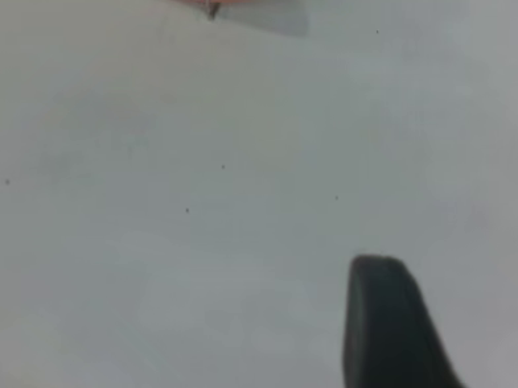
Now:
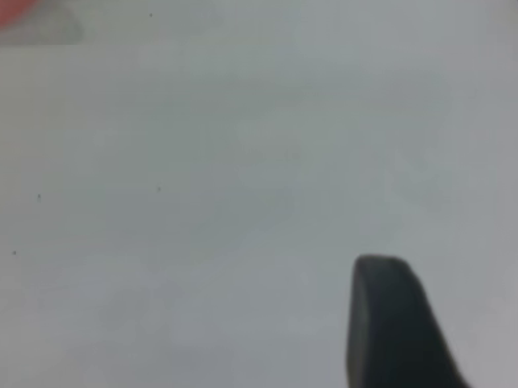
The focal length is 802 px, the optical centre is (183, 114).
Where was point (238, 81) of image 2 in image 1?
[447, 121]
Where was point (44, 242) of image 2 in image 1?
[216, 209]
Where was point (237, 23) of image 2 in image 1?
[462, 64]
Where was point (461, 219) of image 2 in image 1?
out of view
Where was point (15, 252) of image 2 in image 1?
[187, 209]
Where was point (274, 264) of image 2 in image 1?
[430, 308]
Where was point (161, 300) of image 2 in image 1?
[309, 301]
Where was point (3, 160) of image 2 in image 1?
[201, 123]
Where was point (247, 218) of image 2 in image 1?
[416, 255]
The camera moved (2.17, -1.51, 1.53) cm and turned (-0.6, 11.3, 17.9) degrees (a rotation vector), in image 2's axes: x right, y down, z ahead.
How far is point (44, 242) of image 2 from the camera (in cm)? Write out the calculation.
Same point in image 1: (216, 209)
Lens distortion: small
Without the rotation = (216, 209) rotated by (0.6, -11.3, -17.9) degrees = (86, 211)
Shift in x = 86 - 44 = 42 px
Pixels from centre = 86 - 183 = -97 px
Depth = (focal length * move right - pixels from centre * move ahead) / shift = (802 * 2.17 - (-97) * 1.53) / 42 = (1740.34 - (-148.41)) / 42 = 1888.75 / 42 = 45.0 cm
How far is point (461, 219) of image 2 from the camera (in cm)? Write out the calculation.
Same point in image 1: out of view, so can't triangulate
Depth ~ 46.9 cm
